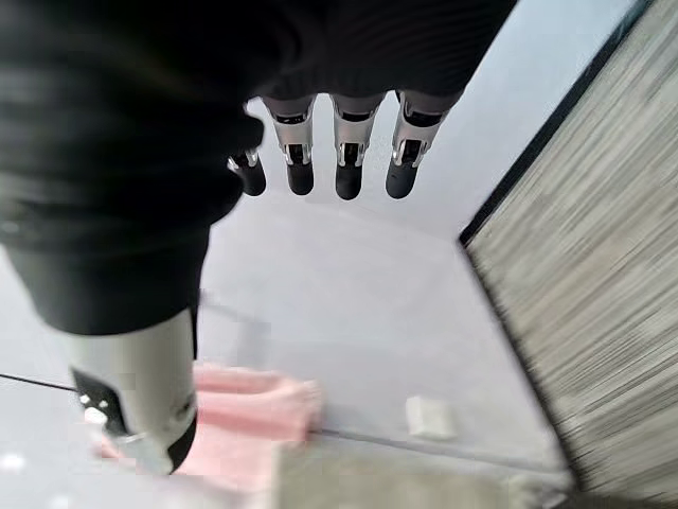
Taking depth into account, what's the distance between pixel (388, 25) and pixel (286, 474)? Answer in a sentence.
The distance from pixel (388, 25) to pixel (286, 474) is 0.25 m.
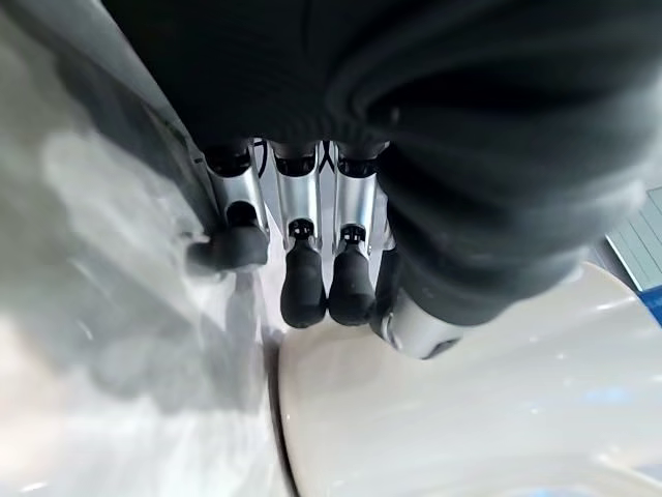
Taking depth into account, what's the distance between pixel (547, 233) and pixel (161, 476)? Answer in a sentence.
The distance from pixel (547, 233) to pixel (161, 476) is 0.11 m.
